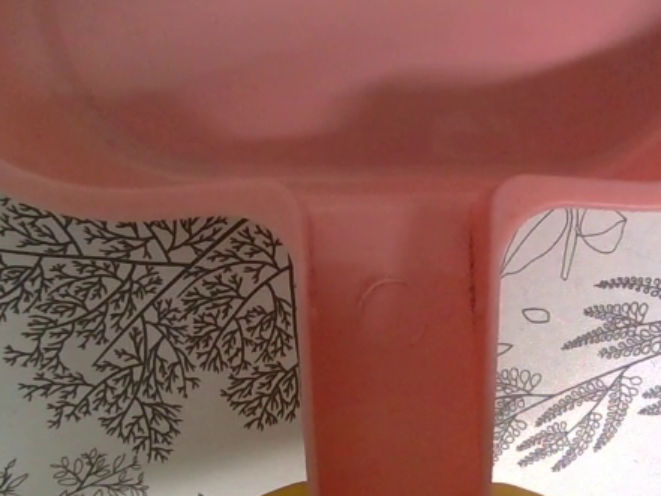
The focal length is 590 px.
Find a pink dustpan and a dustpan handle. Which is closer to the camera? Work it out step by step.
Pink dustpan: at (387, 101), depth ≈ 10.3 cm
Dustpan handle: at (396, 277), depth ≈ 7.4 cm
Compare the depths: 7.4 < 10.3
Answer: dustpan handle
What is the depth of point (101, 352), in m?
0.109
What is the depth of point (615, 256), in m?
0.112
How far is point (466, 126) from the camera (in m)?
0.104
